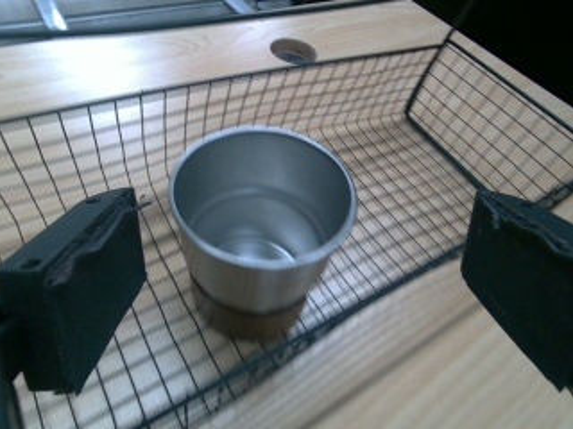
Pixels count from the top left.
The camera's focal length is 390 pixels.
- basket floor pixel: column 437, row 179
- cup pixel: column 262, row 215
